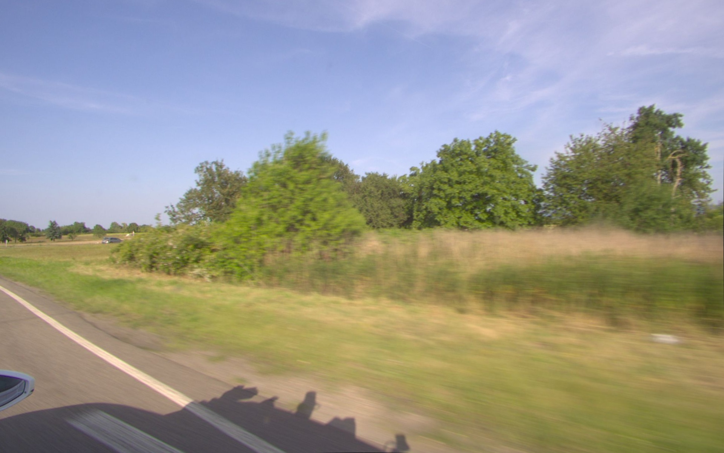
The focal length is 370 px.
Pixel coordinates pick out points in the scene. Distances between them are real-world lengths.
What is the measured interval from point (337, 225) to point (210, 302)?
16.3 feet

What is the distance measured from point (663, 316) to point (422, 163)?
44.7m

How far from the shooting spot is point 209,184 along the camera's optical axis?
25804mm

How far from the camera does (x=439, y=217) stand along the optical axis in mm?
36604

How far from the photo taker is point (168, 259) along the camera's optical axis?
13.8 m

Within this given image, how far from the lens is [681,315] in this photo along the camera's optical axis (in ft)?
17.6

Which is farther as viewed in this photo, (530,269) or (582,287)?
(530,269)

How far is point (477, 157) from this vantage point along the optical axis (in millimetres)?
35580

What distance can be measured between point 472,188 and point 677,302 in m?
30.9

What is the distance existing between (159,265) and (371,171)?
119ft

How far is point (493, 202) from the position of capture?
35.2 m

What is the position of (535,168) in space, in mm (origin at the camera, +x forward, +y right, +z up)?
(37590, 17551, 6337)

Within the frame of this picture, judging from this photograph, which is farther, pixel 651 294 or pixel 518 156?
pixel 518 156

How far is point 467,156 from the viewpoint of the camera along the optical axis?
3987 cm

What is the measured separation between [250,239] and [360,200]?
1267 inches

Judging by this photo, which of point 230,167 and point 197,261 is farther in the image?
point 230,167

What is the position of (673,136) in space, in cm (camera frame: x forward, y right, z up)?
(3968, 3335, 1003)

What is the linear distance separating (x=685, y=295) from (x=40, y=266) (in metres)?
23.0

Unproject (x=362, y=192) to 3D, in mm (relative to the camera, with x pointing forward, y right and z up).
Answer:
(44746, 33, 4772)

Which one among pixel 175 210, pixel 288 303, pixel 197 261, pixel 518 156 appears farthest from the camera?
pixel 518 156

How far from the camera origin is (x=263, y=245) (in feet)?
37.0

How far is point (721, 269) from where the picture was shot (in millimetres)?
5593

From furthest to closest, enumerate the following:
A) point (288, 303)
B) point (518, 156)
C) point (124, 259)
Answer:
point (518, 156)
point (124, 259)
point (288, 303)
